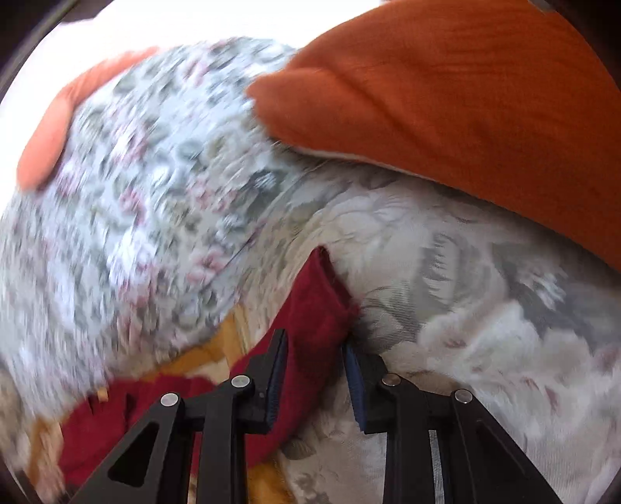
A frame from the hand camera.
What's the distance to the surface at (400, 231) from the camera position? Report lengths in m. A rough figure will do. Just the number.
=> 0.15
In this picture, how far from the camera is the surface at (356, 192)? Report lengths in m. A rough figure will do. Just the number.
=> 0.21
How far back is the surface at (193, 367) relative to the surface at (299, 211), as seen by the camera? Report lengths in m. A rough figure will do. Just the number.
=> 0.05
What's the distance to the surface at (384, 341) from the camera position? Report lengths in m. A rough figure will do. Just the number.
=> 0.12
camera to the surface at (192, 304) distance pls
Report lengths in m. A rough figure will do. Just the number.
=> 0.34
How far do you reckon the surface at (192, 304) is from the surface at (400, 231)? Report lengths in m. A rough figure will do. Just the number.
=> 0.32
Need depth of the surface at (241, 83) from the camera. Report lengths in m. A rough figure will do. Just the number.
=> 0.28
